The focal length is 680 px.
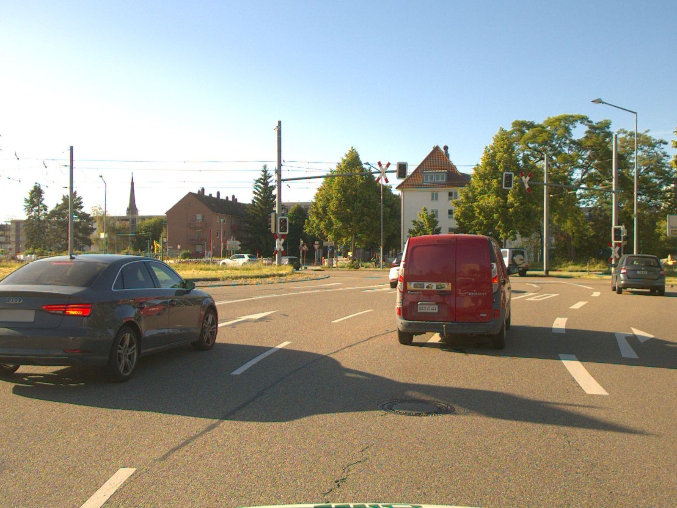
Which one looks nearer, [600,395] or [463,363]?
[600,395]

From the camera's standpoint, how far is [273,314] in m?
15.7

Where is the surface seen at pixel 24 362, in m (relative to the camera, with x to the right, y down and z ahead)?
(-3.03, 1.00, 6.58)

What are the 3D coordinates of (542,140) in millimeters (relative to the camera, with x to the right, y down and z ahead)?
(17920, -9502, 60187)

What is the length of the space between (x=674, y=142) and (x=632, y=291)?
8806 millimetres

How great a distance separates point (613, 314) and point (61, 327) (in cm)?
1381

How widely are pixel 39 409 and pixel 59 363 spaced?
0.45 meters

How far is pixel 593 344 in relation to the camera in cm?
1158

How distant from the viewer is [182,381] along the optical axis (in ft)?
26.3

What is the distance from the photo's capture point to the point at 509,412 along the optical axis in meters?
6.81

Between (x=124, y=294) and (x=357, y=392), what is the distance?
2.84 m

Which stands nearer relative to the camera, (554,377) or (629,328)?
(554,377)

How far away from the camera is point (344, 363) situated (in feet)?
31.1

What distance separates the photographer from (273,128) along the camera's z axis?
41.0 meters

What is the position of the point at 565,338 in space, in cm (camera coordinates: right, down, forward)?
(404, 143, 1223)

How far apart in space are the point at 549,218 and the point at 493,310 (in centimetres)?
5291

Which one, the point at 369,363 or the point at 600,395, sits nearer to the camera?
the point at 600,395

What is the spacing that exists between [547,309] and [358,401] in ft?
38.5

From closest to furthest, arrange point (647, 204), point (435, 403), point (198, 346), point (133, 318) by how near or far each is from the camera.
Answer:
point (435, 403) → point (133, 318) → point (198, 346) → point (647, 204)

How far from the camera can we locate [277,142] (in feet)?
134

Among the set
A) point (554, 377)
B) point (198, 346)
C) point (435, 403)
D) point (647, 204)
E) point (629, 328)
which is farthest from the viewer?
point (647, 204)

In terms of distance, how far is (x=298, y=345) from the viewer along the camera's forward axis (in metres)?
11.0

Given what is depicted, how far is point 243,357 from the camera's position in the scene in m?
9.77
